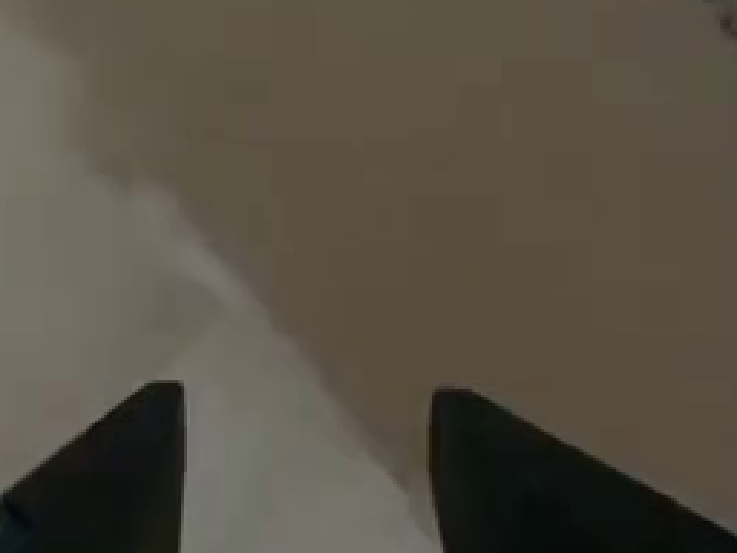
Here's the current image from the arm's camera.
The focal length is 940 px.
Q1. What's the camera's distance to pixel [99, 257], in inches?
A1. 12.1 inches

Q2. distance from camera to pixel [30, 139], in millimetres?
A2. 303 millimetres

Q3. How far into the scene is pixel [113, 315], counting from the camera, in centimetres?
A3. 30.9 centimetres

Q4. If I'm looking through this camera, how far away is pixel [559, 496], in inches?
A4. 3.1 inches

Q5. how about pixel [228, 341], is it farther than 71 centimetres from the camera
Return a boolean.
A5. false

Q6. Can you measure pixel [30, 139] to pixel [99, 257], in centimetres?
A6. 4.7 centimetres

